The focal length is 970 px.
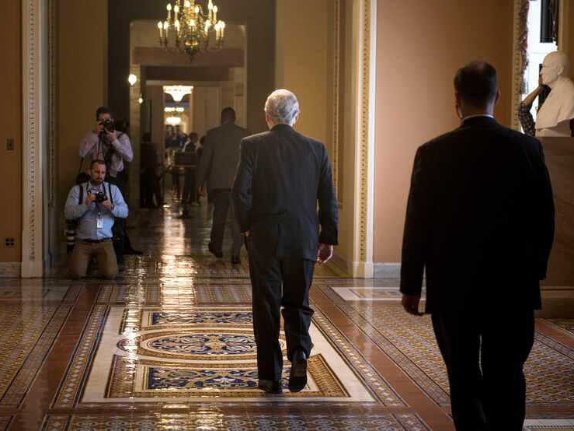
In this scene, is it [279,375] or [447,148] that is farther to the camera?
[279,375]

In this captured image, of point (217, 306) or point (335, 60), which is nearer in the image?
point (217, 306)

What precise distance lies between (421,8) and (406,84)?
0.76m

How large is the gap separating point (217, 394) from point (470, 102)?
2.27m

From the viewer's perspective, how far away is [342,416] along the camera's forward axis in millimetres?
4534

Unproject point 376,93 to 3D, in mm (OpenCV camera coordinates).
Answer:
(870, -1184, 9447)

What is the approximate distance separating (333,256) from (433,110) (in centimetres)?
217

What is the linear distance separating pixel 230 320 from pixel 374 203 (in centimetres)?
285

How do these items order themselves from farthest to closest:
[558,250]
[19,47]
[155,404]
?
[19,47] > [558,250] > [155,404]

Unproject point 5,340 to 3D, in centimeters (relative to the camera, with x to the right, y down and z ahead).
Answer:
(-182, 81, 624)

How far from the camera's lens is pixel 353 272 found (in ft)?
31.3

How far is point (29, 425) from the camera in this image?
14.2ft

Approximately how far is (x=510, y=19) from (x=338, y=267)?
10.1ft

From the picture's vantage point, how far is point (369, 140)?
372 inches

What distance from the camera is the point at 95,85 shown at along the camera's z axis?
11.6 m

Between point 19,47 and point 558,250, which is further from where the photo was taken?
point 19,47

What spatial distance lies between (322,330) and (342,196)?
12.5 ft

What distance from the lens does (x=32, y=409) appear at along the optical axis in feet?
15.1

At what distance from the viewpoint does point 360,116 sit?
9.45 metres

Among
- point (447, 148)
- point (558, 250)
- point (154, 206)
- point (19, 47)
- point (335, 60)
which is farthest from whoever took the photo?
point (154, 206)

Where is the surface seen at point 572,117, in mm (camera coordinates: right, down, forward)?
(2160, -745, 7366)

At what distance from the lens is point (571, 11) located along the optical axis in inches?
304

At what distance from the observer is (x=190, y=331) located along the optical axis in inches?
261
